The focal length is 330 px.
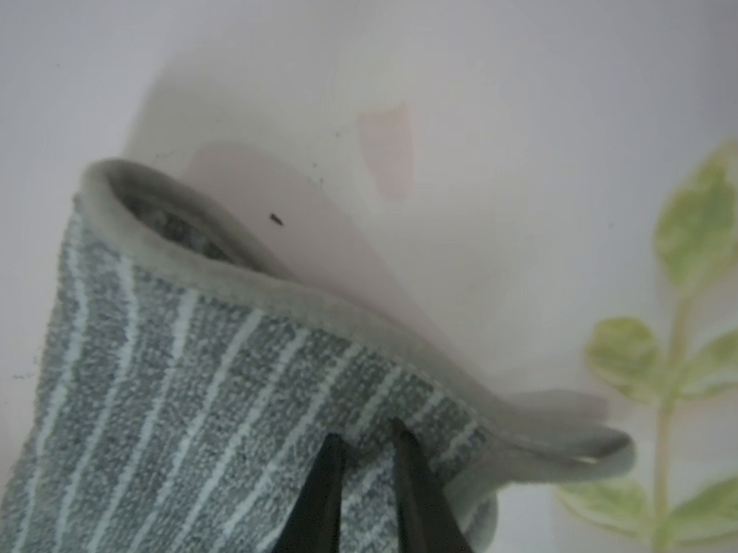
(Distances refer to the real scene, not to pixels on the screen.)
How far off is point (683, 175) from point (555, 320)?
38 millimetres

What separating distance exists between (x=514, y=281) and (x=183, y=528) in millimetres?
127

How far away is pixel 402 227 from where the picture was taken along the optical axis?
8.2cm

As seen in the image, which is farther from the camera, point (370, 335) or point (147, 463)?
point (147, 463)

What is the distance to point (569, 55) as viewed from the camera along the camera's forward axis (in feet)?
0.22

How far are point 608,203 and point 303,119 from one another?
0.07 metres

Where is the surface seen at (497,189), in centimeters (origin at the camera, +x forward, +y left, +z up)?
(7.6, -2.9, 1.9)

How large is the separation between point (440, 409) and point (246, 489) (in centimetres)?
6.3

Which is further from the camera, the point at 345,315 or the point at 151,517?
the point at 151,517

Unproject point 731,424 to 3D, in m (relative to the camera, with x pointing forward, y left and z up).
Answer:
(0.083, -0.088, -0.033)

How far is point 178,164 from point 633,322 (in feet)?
0.39

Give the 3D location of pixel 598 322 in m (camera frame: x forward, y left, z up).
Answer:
(0.081, -0.055, -0.010)

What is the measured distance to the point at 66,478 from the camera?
0.11 metres

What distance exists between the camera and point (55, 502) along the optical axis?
0.11m

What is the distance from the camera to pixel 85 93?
0.284 feet

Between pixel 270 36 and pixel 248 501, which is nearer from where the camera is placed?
pixel 270 36

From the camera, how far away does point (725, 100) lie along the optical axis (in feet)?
0.21

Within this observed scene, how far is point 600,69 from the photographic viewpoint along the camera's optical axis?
0.217 ft

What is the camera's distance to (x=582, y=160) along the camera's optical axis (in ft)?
0.23

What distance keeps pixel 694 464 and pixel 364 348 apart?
89 millimetres

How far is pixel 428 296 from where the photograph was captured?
3.40 inches
